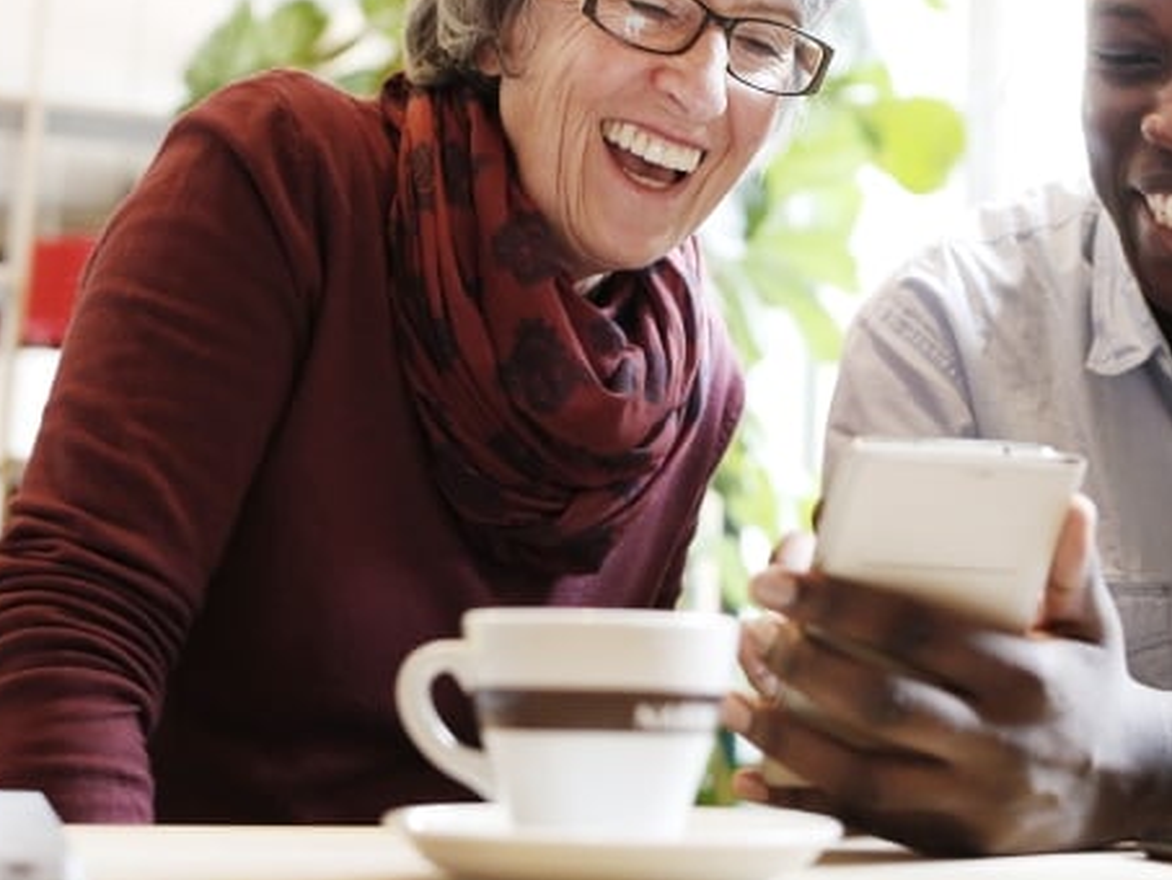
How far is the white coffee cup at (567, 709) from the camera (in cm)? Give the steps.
Endpoints: (395, 683), (739, 683)
Real size ≈ 11.1 cm
Size in the image = 739 - 395 = 344 px
Focal length ≈ 2110 px
Depth = focal length * real size / size in the image = 2110 * 11.1 / 344 = 68.1 cm
